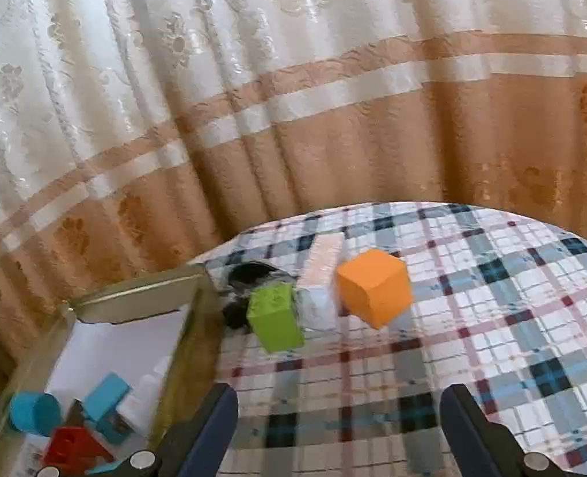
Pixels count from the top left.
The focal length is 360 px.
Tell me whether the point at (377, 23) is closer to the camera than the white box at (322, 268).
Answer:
no
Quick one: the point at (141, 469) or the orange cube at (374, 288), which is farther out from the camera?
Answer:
That would be the orange cube at (374, 288).
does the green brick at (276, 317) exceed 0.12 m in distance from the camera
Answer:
yes
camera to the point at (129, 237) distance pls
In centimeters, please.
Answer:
Approximately 51.6 cm.
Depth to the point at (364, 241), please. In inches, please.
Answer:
13.5 in.
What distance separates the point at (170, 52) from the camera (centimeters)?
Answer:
Close to 40.8 cm.
